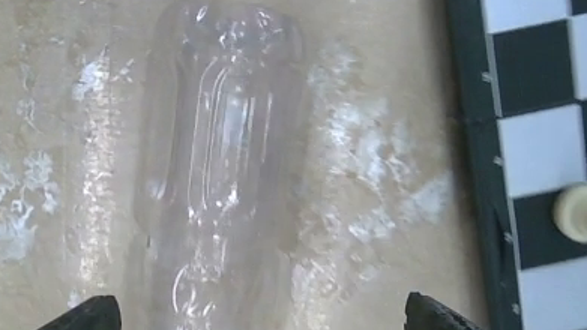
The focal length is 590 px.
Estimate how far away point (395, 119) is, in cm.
27.8
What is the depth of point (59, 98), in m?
0.271
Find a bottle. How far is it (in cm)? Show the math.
Pixel: (225, 68)
Opposite edges: (134, 246), (283, 259)
Size in pixels = sqrt((283 - 134)^2 + (259 - 246)^2) = 150 px
Real size ≈ 7.3 cm
Depth = focal length * real size / size in pixels = 590 * 7.3 / 150 = 28.7 cm
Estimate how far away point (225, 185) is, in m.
0.282
